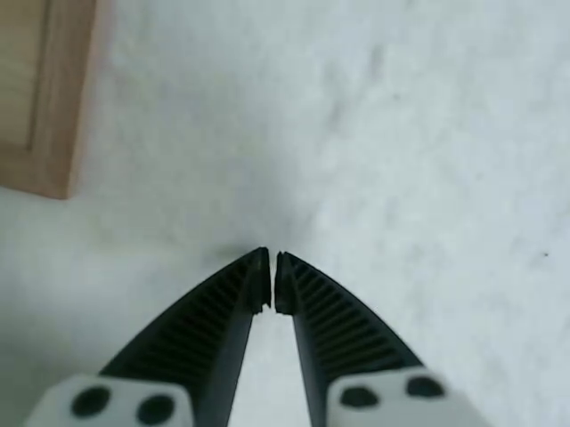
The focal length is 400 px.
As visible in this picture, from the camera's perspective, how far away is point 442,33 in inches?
4.35

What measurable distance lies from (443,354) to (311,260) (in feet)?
0.186

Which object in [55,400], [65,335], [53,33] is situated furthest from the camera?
[65,335]

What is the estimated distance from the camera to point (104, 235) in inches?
4.74

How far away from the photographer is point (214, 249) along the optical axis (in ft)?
0.404

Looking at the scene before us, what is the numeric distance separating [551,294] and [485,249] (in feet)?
0.095

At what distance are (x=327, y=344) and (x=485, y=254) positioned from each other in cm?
6.9

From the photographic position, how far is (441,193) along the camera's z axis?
0.400ft

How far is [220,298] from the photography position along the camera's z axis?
0.333ft

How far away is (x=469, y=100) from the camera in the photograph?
11.5cm

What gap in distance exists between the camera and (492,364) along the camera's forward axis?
0.138 meters

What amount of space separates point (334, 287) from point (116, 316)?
0.070 metres

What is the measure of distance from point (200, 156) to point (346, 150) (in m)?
0.042

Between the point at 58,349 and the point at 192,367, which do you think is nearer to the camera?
the point at 192,367

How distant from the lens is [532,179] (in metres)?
0.122

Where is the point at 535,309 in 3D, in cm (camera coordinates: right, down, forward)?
(8.4, 3.3, 13.3)

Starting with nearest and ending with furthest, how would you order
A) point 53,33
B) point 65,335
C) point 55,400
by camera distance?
point 55,400, point 53,33, point 65,335

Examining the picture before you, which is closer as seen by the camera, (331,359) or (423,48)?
(331,359)

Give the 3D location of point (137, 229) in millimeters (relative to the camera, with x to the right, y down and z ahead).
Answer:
(-42, 7, 120)

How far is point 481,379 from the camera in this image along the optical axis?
0.139 meters

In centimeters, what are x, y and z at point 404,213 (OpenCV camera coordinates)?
(3.8, 0.2, 12.3)

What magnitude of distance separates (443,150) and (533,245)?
0.043 m

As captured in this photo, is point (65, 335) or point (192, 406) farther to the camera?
point (65, 335)
